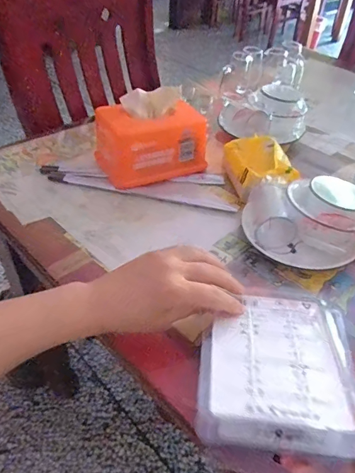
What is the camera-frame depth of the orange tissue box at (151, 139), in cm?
61.0
